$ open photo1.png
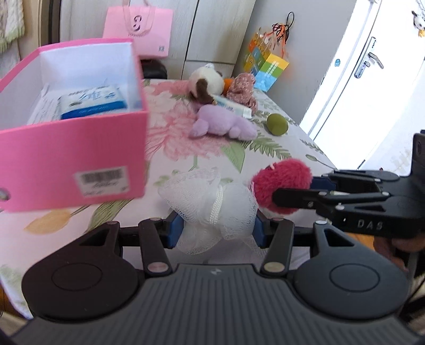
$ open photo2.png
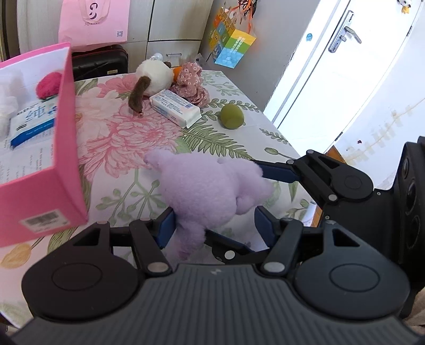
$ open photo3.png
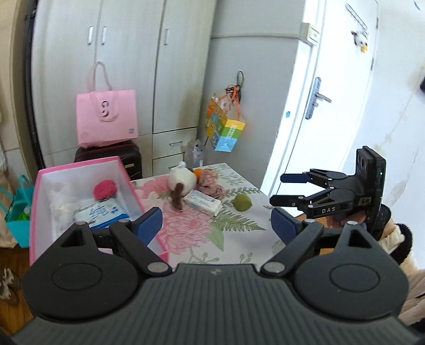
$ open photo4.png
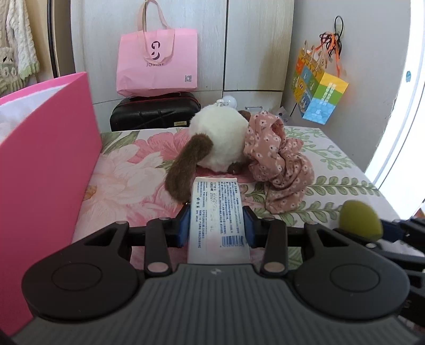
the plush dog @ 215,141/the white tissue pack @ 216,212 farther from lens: the plush dog
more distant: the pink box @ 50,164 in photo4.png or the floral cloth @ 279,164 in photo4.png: the floral cloth
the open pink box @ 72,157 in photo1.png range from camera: 12.8cm
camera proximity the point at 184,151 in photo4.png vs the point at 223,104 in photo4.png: the point at 184,151 in photo4.png
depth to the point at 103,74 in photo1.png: 32.2cm
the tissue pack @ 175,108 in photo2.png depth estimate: 31.5cm
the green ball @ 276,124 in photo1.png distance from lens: 35.8cm
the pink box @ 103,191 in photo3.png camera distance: 39.6cm
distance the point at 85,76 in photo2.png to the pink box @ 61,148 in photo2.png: 73.6cm
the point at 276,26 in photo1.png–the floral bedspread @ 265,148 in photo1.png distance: 76.0cm
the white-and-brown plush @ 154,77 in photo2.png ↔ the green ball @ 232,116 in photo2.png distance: 15.2cm
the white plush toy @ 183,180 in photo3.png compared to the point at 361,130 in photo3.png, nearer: the white plush toy @ 183,180 in photo3.png
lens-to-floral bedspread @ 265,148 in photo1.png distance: 33.6cm
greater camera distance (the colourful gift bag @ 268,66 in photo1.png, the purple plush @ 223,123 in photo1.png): the colourful gift bag
